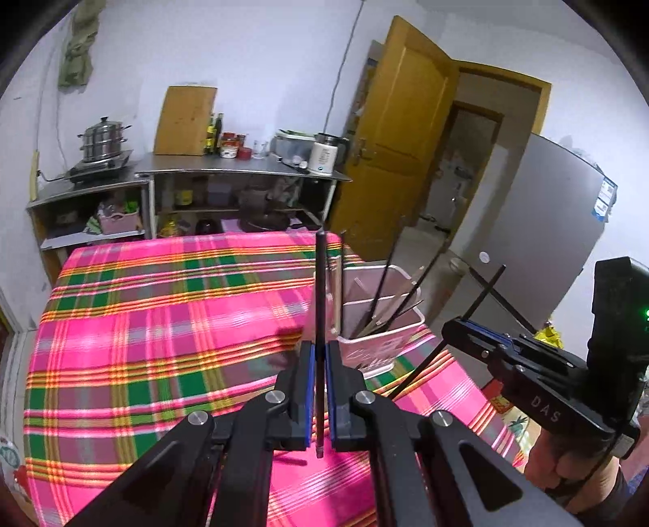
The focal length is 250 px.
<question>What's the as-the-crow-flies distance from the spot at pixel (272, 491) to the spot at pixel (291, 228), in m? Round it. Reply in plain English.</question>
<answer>The spot at pixel (272, 491) and the spot at pixel (291, 228) are 1.39 meters apart.</answer>
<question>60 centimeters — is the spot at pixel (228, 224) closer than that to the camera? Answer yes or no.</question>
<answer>no</answer>
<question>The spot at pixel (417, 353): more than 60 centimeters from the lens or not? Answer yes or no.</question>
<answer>no</answer>
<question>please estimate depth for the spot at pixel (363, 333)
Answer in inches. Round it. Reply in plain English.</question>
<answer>The spot at pixel (363, 333) has a depth from the camera of 13 inches.</answer>
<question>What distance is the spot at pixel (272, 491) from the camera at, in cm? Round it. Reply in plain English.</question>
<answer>Along the camera's viewing axis, the spot at pixel (272, 491) is 20 centimeters out.</answer>
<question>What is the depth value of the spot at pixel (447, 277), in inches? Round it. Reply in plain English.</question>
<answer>From where the picture was taken, the spot at pixel (447, 277) is about 95 inches away.</answer>
